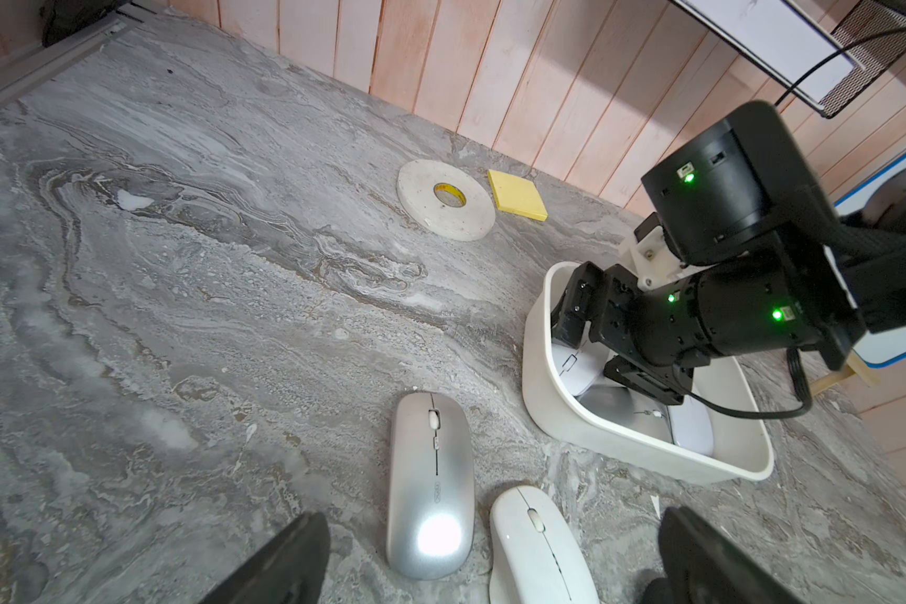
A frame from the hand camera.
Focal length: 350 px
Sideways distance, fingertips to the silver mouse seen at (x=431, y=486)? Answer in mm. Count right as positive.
-38

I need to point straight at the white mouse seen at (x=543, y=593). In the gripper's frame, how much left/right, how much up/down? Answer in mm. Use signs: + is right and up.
(+28, -135)

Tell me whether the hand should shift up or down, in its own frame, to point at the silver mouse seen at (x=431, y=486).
down

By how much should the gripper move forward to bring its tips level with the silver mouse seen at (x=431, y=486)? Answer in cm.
8.8

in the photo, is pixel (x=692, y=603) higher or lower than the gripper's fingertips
lower

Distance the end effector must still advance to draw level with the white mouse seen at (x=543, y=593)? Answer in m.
0.053

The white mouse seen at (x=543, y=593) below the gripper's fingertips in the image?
yes

